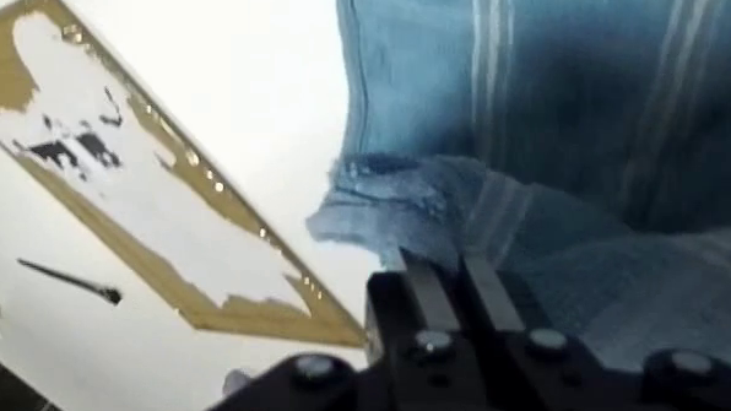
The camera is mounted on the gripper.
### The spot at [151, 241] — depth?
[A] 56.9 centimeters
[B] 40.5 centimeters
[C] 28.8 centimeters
[A]

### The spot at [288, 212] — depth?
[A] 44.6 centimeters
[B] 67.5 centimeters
[A]

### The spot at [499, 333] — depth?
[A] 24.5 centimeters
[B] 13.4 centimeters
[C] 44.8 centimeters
[B]

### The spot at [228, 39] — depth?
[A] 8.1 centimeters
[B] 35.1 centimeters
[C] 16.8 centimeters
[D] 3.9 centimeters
[B]

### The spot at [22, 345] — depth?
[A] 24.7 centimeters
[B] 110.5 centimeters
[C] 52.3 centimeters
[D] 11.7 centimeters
[B]

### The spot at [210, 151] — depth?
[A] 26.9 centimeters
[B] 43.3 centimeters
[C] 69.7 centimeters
[B]

